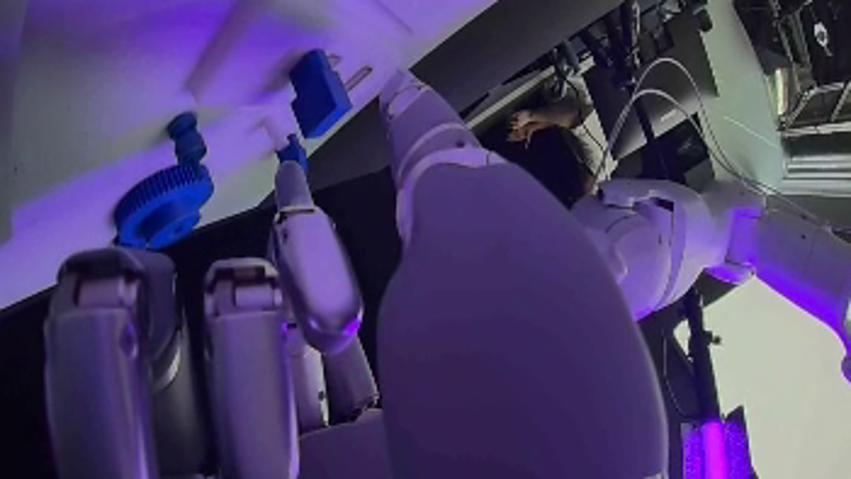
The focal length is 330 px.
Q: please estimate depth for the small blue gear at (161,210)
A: 154 mm from the camera.
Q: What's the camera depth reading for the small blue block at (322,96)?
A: Roughly 126 mm.
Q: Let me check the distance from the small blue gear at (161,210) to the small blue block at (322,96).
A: It's about 106 mm.
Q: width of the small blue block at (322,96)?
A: The small blue block at (322,96): about 23 mm.
